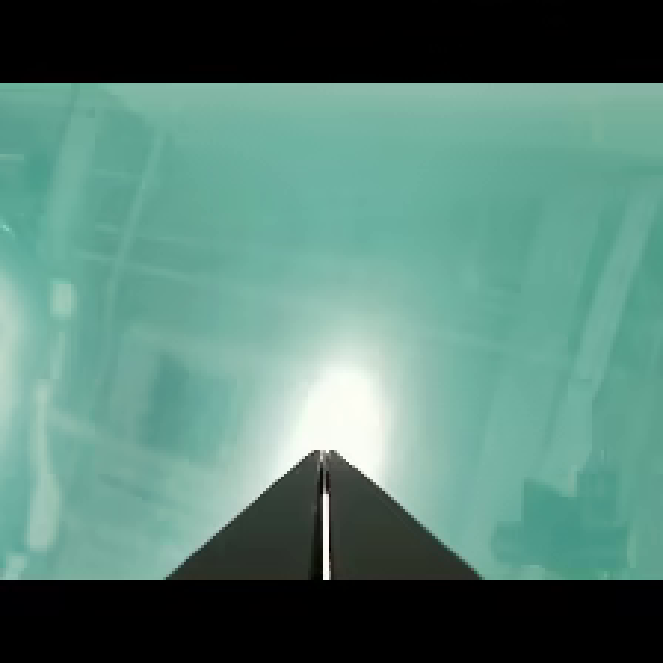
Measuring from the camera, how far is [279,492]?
0.138 m

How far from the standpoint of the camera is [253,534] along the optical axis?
11.9cm

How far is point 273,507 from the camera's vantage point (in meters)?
0.131

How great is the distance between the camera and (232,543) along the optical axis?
11.6 centimetres

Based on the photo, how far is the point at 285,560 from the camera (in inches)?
4.35

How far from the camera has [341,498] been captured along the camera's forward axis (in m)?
0.136

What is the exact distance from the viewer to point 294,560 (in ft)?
0.374

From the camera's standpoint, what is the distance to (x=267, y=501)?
0.438ft

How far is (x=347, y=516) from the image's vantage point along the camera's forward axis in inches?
5.01

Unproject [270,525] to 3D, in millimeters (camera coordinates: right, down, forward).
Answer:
(-3, 28, 122)
